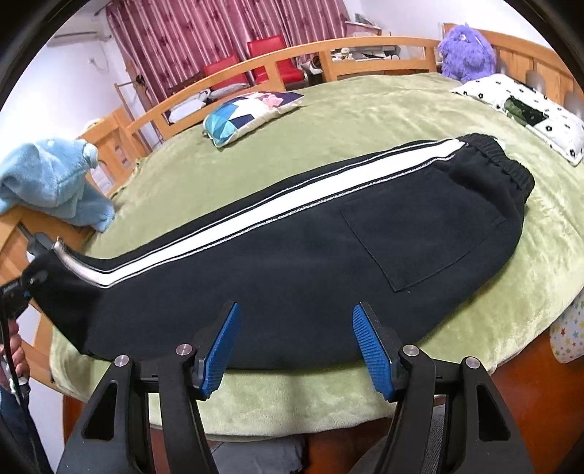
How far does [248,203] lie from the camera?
0.343m

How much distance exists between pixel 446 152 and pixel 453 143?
0.027 m

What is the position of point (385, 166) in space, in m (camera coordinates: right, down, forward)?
(0.135, -0.125, 0.306)

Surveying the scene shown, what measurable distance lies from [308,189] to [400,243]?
162 mm

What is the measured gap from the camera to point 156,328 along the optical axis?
253 mm

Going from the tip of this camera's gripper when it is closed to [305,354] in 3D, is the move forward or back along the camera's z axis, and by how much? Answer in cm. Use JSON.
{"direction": "forward", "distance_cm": 5.5}

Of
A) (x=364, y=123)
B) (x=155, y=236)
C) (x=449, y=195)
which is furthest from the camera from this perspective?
(x=364, y=123)

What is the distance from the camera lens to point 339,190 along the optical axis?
309 millimetres

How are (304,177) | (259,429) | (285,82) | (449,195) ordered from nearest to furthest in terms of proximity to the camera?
1. (259,429)
2. (449,195)
3. (304,177)
4. (285,82)

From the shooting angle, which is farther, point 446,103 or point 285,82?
point 285,82

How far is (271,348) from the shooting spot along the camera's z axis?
0.648ft

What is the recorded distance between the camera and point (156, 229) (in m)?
0.442

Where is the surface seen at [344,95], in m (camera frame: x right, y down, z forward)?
(0.188, -0.605, 0.729)

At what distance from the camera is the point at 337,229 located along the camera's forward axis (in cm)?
26.9

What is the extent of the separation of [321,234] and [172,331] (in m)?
0.227

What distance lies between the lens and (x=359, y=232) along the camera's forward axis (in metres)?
0.255

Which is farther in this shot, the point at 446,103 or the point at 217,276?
the point at 446,103

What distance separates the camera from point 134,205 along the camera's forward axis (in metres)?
0.613

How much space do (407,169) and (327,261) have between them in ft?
0.629

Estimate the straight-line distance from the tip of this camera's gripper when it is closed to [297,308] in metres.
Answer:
0.088

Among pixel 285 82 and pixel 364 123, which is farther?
pixel 285 82

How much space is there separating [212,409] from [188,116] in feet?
4.114

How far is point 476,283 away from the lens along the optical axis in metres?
0.158

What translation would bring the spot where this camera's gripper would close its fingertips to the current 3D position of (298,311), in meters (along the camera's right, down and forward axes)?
(0.000, 0.024, 0.084)

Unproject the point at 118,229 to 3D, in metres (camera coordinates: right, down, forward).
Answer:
(-0.561, -0.062, 0.546)

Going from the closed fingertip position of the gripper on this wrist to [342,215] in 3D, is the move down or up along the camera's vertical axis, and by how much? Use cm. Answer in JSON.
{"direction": "up", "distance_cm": 7.8}

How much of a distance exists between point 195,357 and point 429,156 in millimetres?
376
